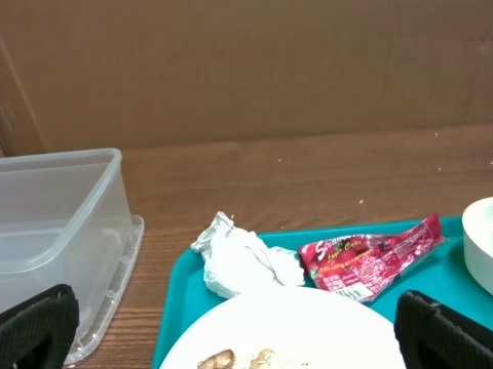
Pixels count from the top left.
1. Panning which way, right or left, would bring the red wrapper through the centre of the view before it exits?
right
2. Sorting the image centre and the red wrapper by x ascending, which comes first, the object or the centre?
the centre
3. Which side of the image has the teal tray near <439, 277> in it, left or right?
right
